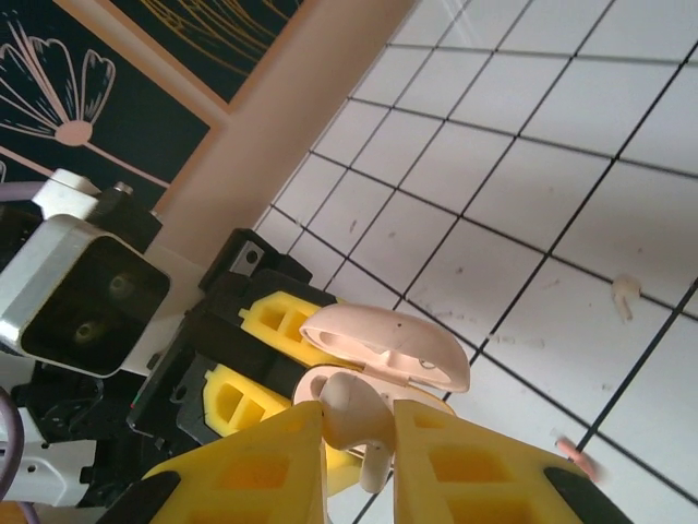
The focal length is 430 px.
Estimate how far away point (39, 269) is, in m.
0.126
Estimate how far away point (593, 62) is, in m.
0.419
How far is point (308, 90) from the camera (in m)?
0.695
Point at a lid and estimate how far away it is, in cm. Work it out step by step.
Pixel: (398, 346)
Edges: (303, 324), (468, 363)
Size in pixels = sqrt((468 - 303)^2 + (363 - 324)^2) = 170 px
Actual size ≈ 5.0 cm
Depth = focal length * actual size / size in pixels = 430 * 5.0 / 170 = 12.6 cm
